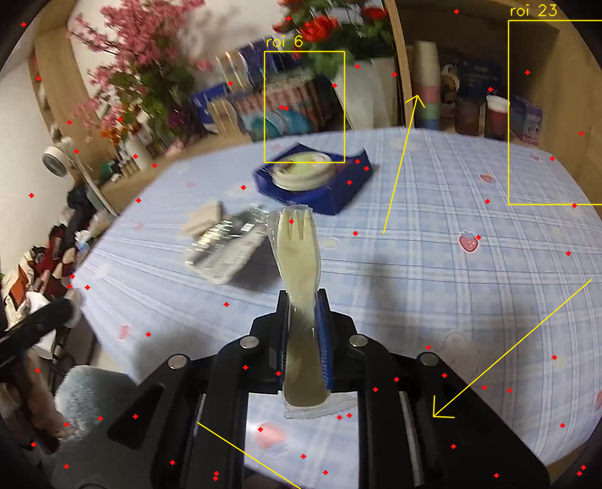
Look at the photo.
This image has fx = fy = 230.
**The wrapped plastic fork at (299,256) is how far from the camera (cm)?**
approximately 13.4 cm

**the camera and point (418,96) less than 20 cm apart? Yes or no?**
no

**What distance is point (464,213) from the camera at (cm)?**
approximately 24.2 cm

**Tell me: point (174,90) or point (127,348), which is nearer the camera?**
point (127,348)

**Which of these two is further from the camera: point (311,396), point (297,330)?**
point (297,330)

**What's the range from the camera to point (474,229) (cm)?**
approximately 22.1 cm

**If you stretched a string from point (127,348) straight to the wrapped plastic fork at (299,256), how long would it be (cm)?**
approximately 28.8 cm

